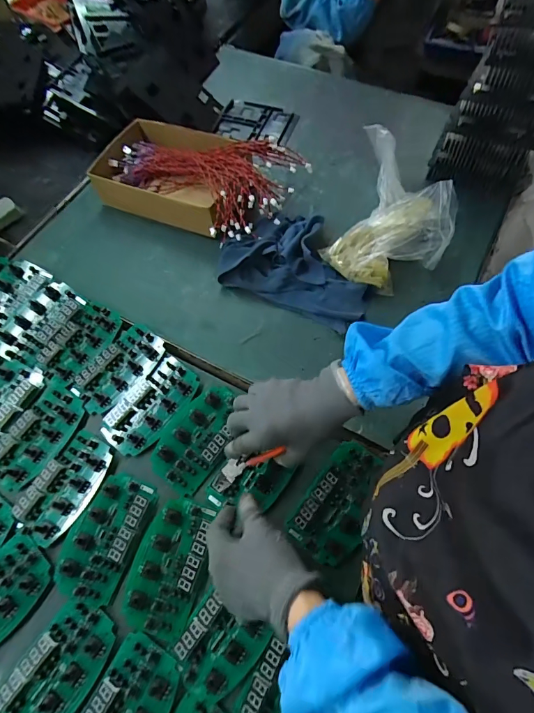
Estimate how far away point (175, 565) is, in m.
0.463
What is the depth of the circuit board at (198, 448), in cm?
53.3
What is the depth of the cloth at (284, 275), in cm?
65.1
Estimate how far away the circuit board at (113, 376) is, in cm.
57.8
